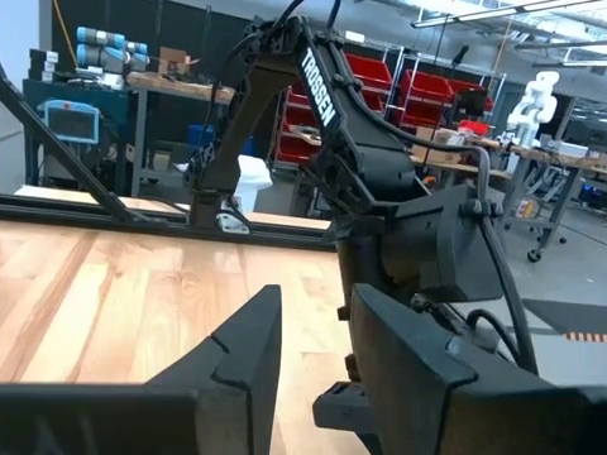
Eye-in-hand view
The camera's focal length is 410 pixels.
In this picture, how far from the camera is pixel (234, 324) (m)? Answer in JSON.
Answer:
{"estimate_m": 0.08}
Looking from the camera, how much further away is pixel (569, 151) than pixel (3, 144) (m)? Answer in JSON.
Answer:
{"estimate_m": 0.51}
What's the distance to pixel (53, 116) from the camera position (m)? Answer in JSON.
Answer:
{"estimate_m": 2.08}
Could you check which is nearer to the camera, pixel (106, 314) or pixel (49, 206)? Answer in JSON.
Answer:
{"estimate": "pixel (106, 314)"}
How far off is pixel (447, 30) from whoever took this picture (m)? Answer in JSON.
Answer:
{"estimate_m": 4.70}
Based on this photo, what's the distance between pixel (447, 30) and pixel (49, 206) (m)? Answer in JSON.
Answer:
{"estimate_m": 5.02}
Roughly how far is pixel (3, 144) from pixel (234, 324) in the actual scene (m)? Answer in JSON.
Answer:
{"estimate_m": 3.74}
